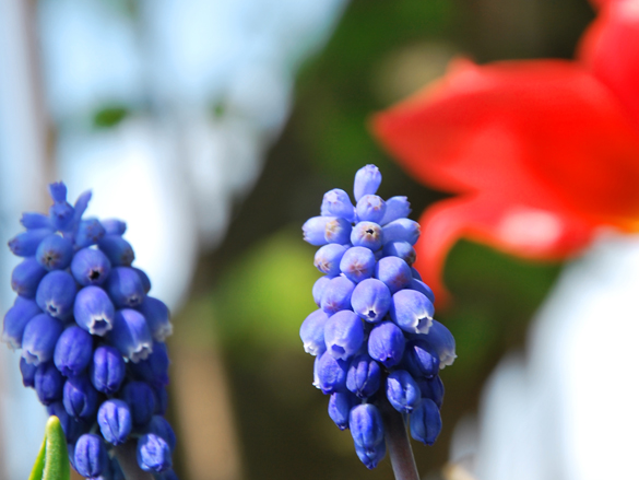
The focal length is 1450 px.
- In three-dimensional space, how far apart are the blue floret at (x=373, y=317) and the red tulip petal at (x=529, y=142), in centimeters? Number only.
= 12.2
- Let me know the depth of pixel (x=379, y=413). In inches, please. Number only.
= 7.0
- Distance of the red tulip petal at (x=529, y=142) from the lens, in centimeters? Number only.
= 29.1
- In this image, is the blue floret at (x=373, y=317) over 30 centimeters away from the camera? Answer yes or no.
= No
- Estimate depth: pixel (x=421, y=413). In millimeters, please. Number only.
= 179
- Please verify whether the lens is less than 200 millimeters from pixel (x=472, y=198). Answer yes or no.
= No
